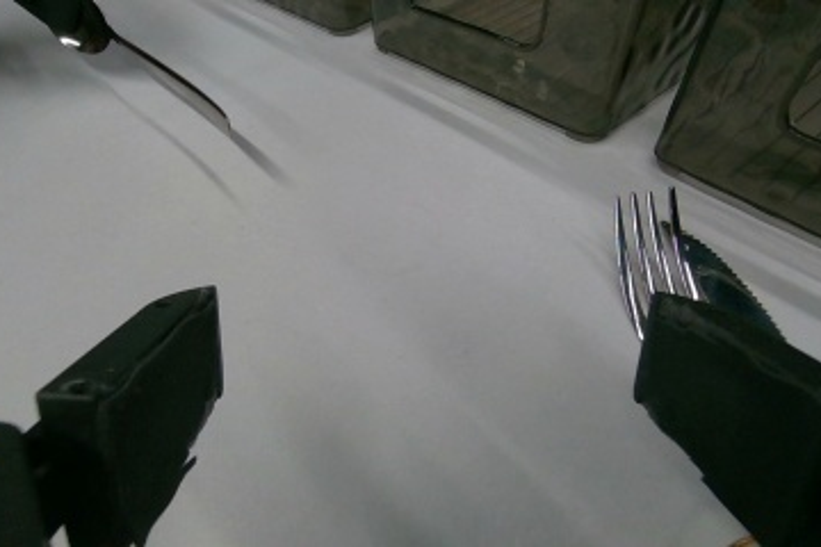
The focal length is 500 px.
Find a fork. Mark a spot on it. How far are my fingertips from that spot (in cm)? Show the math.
Where the fingertips would meet: pixel (417, 302), depth: about 11.2 cm
Fork: pixel (655, 279), depth: about 16.2 cm
Ahead = object depth - fingertip depth = 16.2 - 11.2 = 5.0 cm
Right of the fingertips: about 8.2 cm
Down from the fingertips: about -0.5 cm
Total distance = sqrt(ahead^2 + right^2 + down^2) = sqrt(5.0^2 + 8.2^2 + (-0.5)^2) = 9.6 cm
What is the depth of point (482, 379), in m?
0.147
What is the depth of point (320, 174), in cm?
21.7
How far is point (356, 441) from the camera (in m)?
0.139
